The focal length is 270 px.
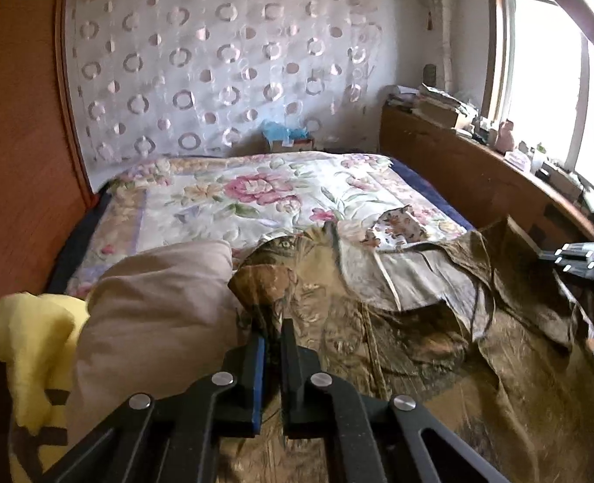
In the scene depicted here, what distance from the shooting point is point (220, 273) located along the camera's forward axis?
0.21 metres

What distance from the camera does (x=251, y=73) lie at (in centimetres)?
158.5

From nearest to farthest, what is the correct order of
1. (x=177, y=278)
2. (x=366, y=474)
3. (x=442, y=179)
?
(x=366, y=474)
(x=177, y=278)
(x=442, y=179)

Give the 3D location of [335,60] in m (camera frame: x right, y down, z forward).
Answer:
(0.309, -1.339, 1.669)

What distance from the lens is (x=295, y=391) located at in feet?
0.23

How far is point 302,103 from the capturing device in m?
1.82

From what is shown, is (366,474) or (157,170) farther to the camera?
(157,170)

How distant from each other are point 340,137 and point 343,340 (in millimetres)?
2083

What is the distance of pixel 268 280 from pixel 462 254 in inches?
12.26

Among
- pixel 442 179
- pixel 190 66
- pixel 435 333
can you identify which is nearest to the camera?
pixel 435 333

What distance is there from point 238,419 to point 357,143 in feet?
7.57

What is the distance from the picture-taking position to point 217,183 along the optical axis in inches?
39.19

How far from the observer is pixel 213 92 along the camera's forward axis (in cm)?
157.3

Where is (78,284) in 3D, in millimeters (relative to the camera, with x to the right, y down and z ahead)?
(-496, 88, 466)

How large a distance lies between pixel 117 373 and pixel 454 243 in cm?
40.8

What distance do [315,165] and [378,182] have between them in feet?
0.96

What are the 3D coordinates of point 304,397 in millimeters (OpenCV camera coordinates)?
(3, 46, 71)

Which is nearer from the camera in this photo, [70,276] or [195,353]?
[195,353]

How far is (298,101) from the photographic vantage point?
5.908 ft

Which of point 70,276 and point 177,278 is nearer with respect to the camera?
point 177,278

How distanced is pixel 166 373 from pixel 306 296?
0.459 feet

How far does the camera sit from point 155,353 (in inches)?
5.78

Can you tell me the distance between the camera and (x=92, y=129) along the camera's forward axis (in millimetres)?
1372
